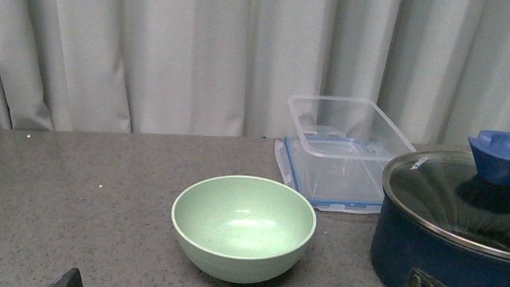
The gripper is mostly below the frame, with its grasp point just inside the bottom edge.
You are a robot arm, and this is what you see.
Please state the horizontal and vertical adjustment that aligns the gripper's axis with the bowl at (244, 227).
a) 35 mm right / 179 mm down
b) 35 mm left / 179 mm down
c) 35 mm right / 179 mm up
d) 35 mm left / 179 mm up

a) 35 mm right / 179 mm down

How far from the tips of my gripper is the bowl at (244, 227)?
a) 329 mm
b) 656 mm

a) 329 mm

